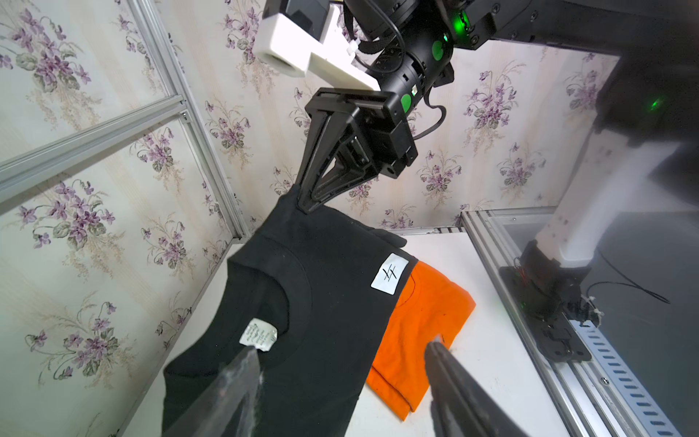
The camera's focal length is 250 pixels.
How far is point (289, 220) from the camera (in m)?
0.196
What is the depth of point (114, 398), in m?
0.427
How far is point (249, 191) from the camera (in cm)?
76.9
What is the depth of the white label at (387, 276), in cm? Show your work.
True span ≈ 3.4 cm
Edge pixels: (381, 290), (397, 255)
Apparent span = √((397 - 381)² + (290 - 255)²) = 38 px
Depth = focal length × true span / apparent span = 250 × 3.4 / 38 = 22.4 cm
